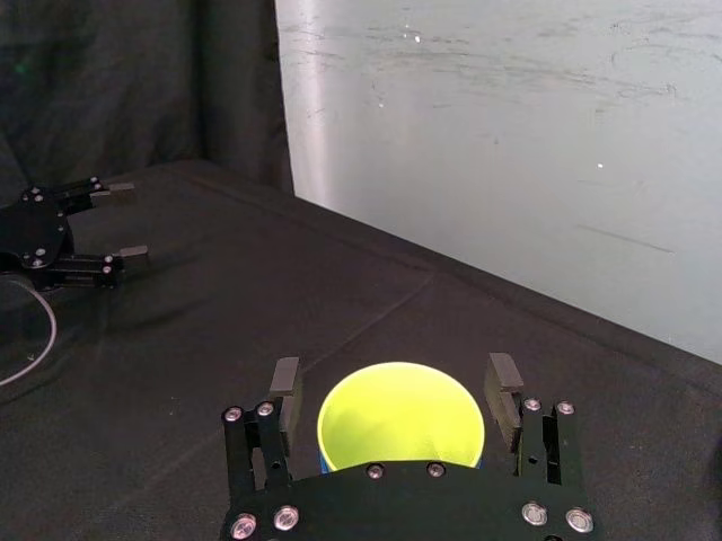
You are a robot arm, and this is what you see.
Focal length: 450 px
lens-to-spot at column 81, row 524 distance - 24.5cm.
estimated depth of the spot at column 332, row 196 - 102.5cm.
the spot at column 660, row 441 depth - 27.7cm.
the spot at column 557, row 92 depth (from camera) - 57.6cm.
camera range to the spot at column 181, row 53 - 72.7cm.
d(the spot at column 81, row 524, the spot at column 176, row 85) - 70.0cm.
